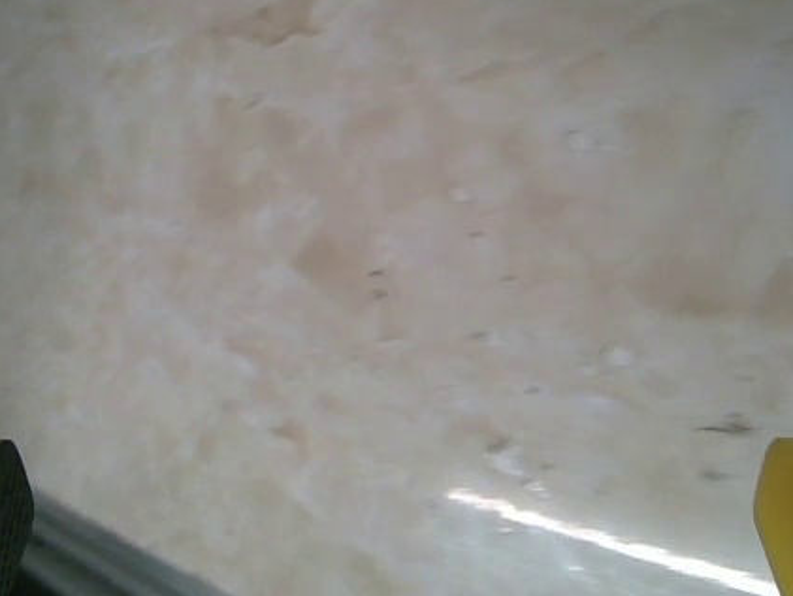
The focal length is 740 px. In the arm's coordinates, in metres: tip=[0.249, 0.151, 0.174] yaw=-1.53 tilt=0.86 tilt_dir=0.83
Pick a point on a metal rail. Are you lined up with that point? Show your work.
Metal rail: pixel (108, 574)
Where the gripper would land if lowered straight down: (738, 360)
Gap right in the picture: about -0.338 m
Gap up in the picture: about -0.140 m
Picture right, in the arm's axes = (cos(yaw), sin(yaw)) = (cos(-1.53), sin(-1.53)) = (0.041, -0.999)
Picture up, in the arm's axes = (-sin(yaw), cos(yaw)) = (0.999, 0.041)
Move = gap right * picture right + gap up * picture up = -0.338 * (0.041, -0.999) + (-0.140) * (0.999, 0.041) = (-0.154, 0.332) m
New position = tip + move = (0.249, 0.151) + (-0.154, 0.332) = (0.095, 0.483) m
Distance to move = sqrt((-0.154)^2 + 0.332^2) = 0.366 m
Lined up (within 0.02 m)? 0.366 >= 0.02, so no
